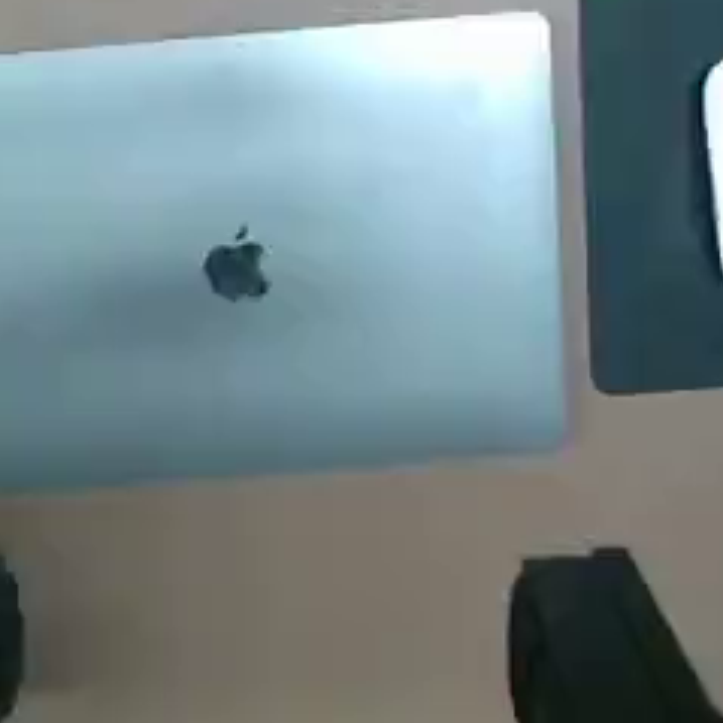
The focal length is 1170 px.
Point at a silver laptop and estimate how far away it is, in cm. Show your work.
Position in the image: (234, 255)
Opposite edges: (215, 40), (251, 474)
Size in pixels = sqrt((251 - 215)^2 + (474 - 40)^2) = 435 px
Real size: about 21.3 cm
Distance from the camera = focal length * real size / size in pixels = 1170 * 21.3 / 435 = 57.3 cm
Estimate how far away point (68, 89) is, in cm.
53.9
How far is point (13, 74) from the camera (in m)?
0.538
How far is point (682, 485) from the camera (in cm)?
58.5
